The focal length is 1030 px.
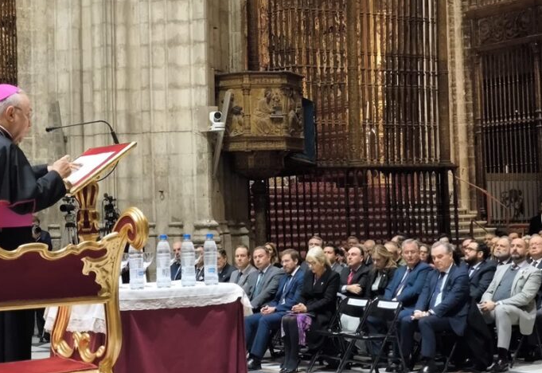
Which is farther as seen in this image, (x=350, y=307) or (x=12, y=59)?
(x=12, y=59)

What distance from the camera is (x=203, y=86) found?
48.2 feet

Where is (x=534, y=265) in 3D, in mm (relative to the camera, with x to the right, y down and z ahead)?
(2869, 854, 11189)

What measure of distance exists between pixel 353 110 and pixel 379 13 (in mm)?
1805

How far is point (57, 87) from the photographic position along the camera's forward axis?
614 inches

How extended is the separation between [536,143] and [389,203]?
219 inches

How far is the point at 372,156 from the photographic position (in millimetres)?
17075

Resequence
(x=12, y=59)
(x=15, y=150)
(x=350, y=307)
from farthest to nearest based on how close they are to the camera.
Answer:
(x=12, y=59) > (x=350, y=307) > (x=15, y=150)

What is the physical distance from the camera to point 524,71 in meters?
21.8

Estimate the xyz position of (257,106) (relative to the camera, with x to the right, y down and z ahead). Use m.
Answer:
(-0.19, -1.12, 14.41)

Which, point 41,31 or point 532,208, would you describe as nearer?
point 41,31

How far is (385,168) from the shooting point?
17014 mm

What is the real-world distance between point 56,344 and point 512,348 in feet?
20.3

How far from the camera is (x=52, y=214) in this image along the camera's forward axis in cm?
1560

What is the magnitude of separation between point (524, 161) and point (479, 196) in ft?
3.92

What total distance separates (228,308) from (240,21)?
9.43m

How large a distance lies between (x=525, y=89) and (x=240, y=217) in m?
8.90

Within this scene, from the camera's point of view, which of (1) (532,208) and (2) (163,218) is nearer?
(2) (163,218)

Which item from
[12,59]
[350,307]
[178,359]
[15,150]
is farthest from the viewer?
[12,59]

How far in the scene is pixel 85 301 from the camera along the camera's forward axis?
4.99 metres

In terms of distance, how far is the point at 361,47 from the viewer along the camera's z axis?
17.1 m

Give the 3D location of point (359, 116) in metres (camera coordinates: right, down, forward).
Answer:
(1.45, -1.14, 16.85)

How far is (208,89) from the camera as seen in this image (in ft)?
48.4
